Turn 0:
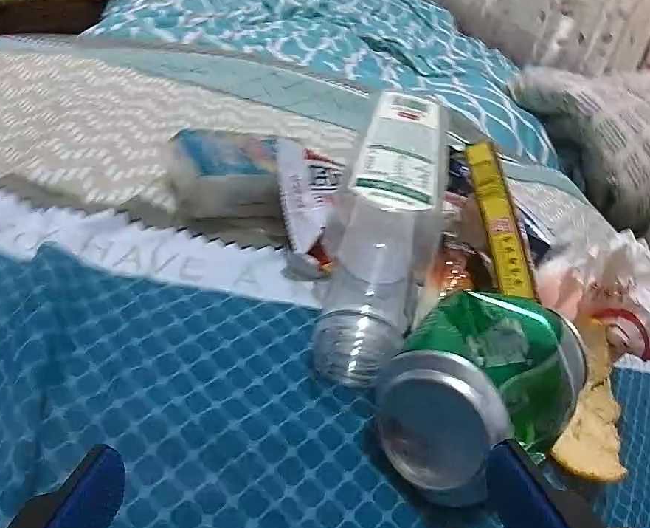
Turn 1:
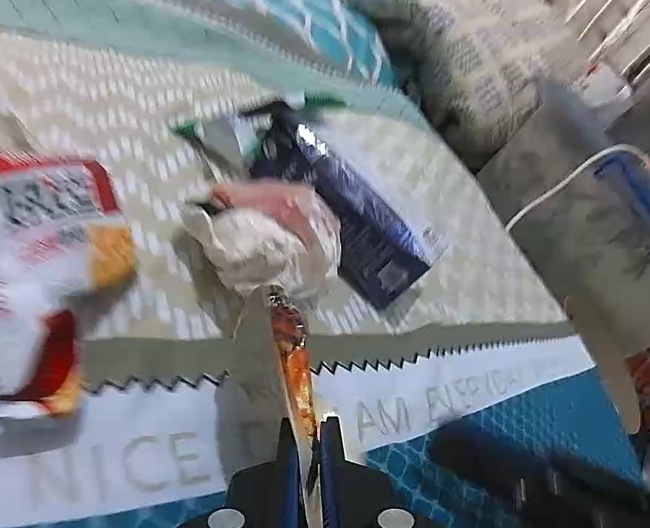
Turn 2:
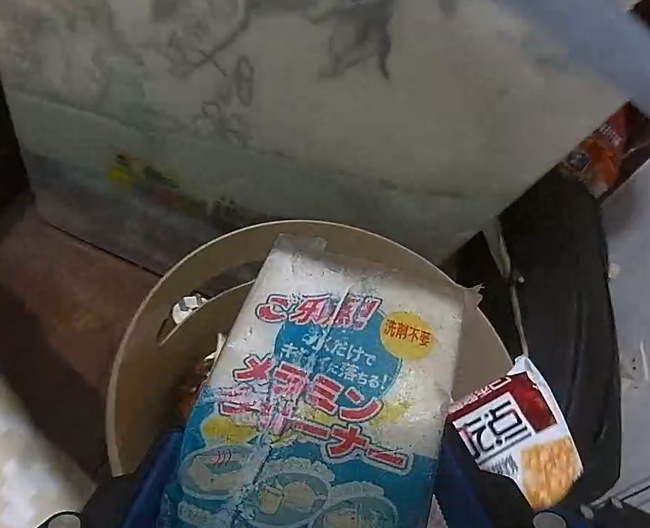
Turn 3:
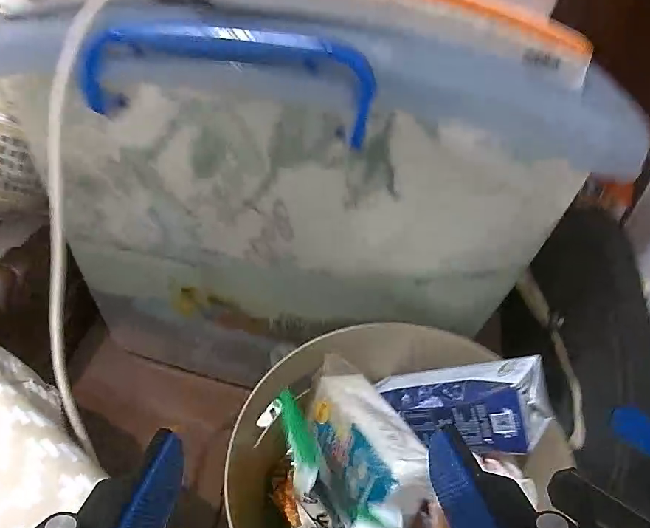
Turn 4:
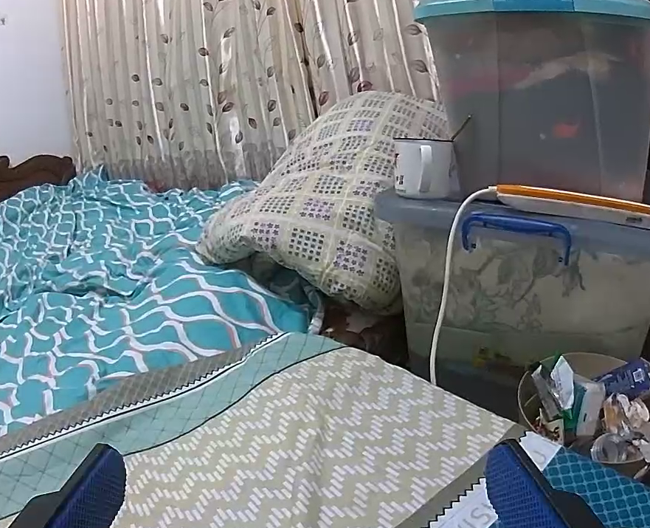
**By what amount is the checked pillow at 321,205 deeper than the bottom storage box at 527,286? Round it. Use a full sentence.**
The checked pillow at 321,205 is more remote from the camera than the bottom storage box at 527,286 by 20 cm.

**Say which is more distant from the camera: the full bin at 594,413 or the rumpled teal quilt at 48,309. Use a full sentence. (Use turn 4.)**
Of the two, the full bin at 594,413 and the rumpled teal quilt at 48,309, the farther is the rumpled teal quilt.

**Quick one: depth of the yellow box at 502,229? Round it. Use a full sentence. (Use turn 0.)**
From the lens, the yellow box at 502,229 is about 26 cm away.

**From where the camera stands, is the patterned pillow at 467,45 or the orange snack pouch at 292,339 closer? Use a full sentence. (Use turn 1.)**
From the camera's viewpoint, the closer of the patterned pillow at 467,45 and the orange snack pouch at 292,339 is the orange snack pouch.

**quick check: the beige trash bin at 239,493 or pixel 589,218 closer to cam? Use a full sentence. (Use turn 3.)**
Between pixel 589,218 and the beige trash bin at 239,493, the nearer to the camera turns out to be the beige trash bin at 239,493.

